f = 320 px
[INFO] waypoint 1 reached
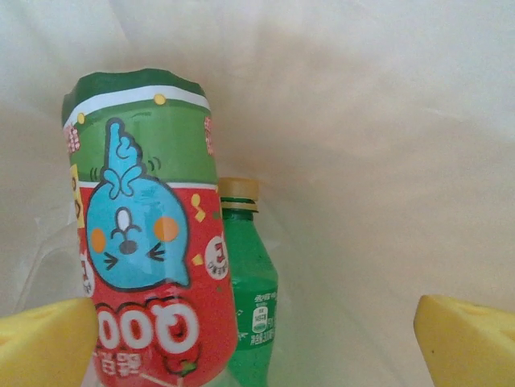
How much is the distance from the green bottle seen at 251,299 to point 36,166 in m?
I'd say 0.176 metres.
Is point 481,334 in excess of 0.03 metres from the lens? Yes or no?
yes
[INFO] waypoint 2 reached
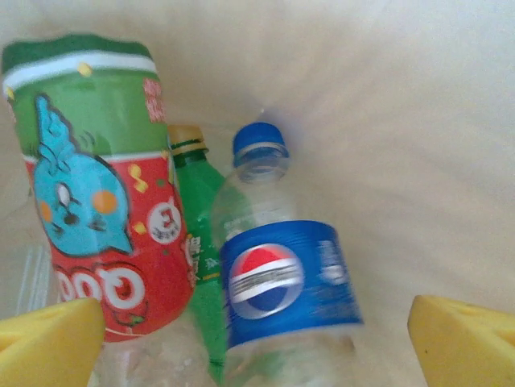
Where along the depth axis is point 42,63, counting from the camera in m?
Estimated at 0.121 metres.
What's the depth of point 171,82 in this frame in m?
About 0.240 metres from the camera.
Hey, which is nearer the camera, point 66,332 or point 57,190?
Going with point 66,332.
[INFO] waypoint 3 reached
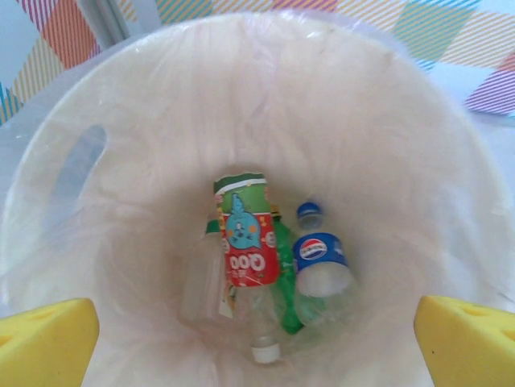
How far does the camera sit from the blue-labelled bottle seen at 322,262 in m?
Approximately 0.312 metres.
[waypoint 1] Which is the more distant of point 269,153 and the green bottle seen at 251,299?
Point 269,153 is deeper.
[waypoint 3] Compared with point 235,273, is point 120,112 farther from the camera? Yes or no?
no
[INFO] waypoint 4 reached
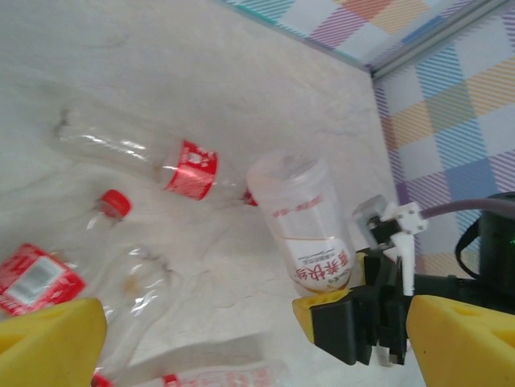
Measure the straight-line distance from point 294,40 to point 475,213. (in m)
About 0.505 metres, straight-line.
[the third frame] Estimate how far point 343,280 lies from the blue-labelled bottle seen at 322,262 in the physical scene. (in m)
Around 0.027 metres.
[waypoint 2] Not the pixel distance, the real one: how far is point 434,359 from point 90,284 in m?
0.126 metres or so.
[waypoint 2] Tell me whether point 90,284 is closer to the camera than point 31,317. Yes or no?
no
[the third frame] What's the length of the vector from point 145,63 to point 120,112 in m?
It comes to 0.039 metres.
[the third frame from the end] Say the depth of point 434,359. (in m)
0.082 metres.
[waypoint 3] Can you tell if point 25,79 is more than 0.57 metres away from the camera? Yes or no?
no
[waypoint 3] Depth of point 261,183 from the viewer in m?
Approximately 0.366 metres.
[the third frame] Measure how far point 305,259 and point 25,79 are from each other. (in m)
Estimated: 0.377 metres.
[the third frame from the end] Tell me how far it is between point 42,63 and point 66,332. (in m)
It comes to 0.101 metres.
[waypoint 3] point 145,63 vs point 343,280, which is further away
Looks like point 343,280.
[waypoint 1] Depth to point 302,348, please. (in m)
0.235 metres, roughly.
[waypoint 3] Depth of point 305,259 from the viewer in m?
I'd estimate 0.323 metres.
